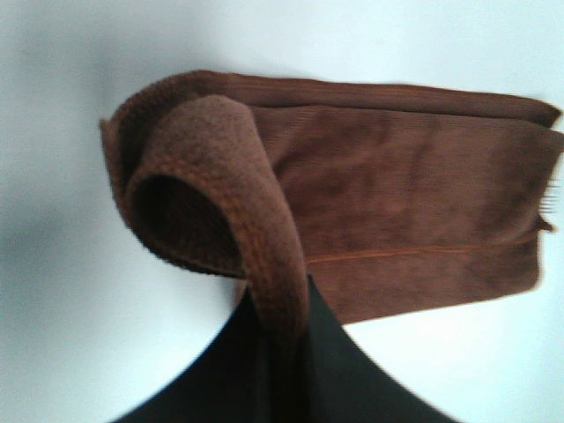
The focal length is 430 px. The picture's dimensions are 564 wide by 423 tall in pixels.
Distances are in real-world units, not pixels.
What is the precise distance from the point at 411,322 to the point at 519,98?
0.521 feet

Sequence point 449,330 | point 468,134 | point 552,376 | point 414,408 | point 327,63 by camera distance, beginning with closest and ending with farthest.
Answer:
point 414,408 < point 327,63 < point 468,134 < point 449,330 < point 552,376

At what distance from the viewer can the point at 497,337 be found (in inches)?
12.63

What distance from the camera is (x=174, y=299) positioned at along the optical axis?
21.0cm

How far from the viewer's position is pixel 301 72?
0.708 ft

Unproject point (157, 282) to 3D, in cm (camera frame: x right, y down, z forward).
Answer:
(-5.8, 4.2, 20.5)

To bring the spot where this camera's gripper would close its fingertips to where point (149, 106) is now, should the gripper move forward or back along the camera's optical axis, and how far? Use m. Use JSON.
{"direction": "forward", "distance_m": 0.062}

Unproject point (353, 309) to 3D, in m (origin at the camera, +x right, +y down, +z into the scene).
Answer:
(0.043, 0.068, 0.254)

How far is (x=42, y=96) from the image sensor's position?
172 mm

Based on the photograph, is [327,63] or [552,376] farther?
[552,376]

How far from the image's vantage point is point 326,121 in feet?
0.733

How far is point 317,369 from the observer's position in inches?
2.91

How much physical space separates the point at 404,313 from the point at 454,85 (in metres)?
0.141

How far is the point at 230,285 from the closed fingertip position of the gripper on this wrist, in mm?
105

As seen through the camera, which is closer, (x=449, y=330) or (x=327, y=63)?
(x=327, y=63)

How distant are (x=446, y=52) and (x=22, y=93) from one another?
214 millimetres

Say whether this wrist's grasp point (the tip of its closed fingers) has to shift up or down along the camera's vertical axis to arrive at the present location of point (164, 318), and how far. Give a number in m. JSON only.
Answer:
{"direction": "down", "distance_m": 0.029}

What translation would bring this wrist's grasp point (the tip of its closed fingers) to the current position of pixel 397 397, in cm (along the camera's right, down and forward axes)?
(1.8, -0.1, -5.5)

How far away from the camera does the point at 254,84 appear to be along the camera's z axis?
20.4cm

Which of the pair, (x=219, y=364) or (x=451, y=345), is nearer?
(x=219, y=364)

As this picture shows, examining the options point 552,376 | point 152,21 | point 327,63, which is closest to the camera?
point 152,21

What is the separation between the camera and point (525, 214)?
0.968 ft

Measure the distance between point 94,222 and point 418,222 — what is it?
0.583 feet

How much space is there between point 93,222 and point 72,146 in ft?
0.109

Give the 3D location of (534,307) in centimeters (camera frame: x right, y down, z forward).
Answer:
(19.3, 8.7, 33.3)

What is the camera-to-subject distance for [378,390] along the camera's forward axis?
0.222ft

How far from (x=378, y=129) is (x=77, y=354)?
0.600ft
